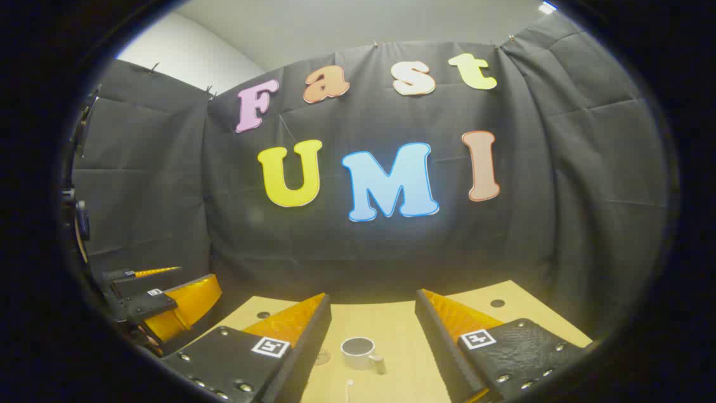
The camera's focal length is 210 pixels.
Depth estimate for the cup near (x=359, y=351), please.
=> Close to 36.9 cm.
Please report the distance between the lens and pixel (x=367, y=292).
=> About 81.8 cm from the camera.
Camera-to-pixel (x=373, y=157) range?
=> Somewhere near 81.7 cm.
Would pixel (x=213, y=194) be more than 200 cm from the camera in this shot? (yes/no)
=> No
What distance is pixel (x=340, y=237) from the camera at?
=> Maybe 84.8 cm.
